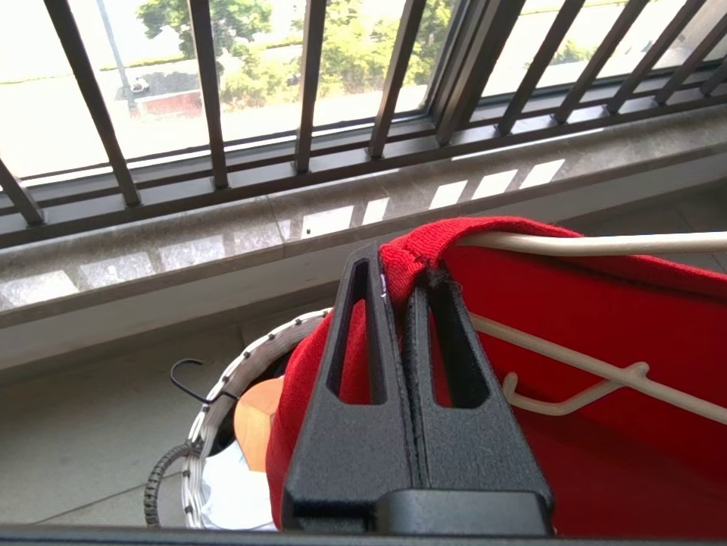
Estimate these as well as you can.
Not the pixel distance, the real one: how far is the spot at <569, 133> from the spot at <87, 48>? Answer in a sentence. The distance of the spot at <569, 133> from the spot at <87, 48> is about 82.9 centimeters.
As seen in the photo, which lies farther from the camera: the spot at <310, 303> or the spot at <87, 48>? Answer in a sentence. Of the spot at <310, 303> and the spot at <87, 48>, the more remote from the camera is the spot at <310, 303>.
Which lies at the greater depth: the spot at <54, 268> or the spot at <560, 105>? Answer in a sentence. For the spot at <54, 268> versus the spot at <560, 105>, the deeper object is the spot at <560, 105>.
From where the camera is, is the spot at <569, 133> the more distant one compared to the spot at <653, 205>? No
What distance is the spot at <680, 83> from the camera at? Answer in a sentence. Seen from the camera, the spot at <680, 83> lies at a depth of 99.0 centimeters.
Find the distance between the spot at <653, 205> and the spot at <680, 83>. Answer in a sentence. Measured in 3D, the distance from the spot at <653, 205> to the spot at <680, 83> is 38.3 centimeters.
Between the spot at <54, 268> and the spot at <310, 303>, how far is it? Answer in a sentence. The spot at <310, 303> and the spot at <54, 268> are 47.9 centimeters apart.
